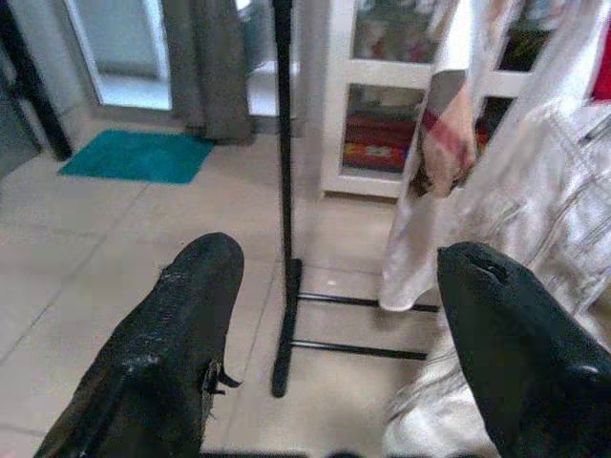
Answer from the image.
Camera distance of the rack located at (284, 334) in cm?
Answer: 87
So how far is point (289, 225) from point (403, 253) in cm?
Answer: 21
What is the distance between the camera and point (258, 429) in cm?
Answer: 75
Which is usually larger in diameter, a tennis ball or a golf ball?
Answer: A tennis ball is larger in diameter than a golf ball.
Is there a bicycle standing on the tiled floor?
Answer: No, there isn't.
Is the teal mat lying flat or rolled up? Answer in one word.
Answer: Flat
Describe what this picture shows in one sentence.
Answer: Two dark gripper fingers reach into a tiled room with a black metal stand, hanging light-coloured fabric, a white cabinet with glass panes and a teal mat on the floor.
